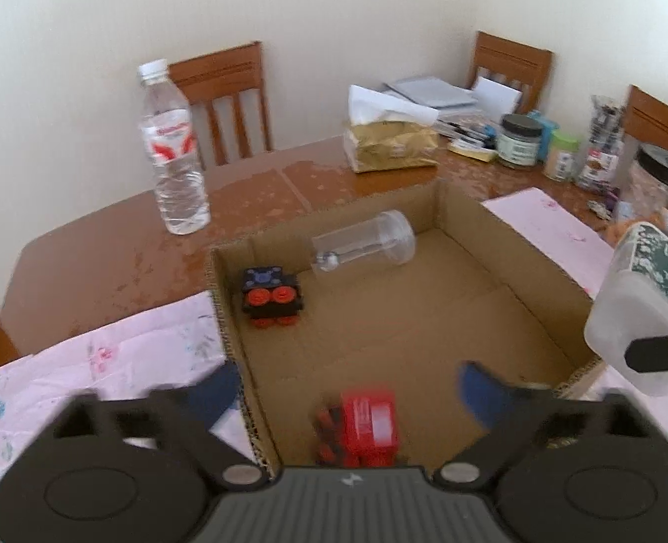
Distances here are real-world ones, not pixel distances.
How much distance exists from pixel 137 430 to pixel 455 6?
5.411ft

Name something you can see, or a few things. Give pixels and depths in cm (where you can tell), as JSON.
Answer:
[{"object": "cardboard box", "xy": [520, 242], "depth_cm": 28.8}, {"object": "clear plastic jar", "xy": [366, 248]}, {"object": "red toy train", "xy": [363, 428]}]

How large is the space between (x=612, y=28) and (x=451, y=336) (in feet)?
3.877

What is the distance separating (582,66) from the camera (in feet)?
2.891

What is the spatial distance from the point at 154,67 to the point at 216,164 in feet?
2.795

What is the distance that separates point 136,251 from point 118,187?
2.742 ft

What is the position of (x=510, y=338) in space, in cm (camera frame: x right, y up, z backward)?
(14.7, -5.6, -28.1)

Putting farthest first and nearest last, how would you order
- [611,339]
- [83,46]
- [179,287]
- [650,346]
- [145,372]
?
[83,46], [179,287], [145,372], [611,339], [650,346]

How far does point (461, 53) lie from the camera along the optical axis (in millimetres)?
1332

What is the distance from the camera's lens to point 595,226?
42.0 cm

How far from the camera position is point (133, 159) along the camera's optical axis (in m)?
1.052

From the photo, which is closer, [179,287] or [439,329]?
[439,329]

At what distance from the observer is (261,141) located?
46.37 inches

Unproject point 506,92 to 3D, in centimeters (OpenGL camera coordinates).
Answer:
(63.7, 67.3, -116.1)

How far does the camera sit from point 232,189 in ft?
1.718

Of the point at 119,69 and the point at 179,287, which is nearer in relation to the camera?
the point at 179,287

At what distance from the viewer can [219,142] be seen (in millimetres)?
1107

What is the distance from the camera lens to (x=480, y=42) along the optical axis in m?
1.207
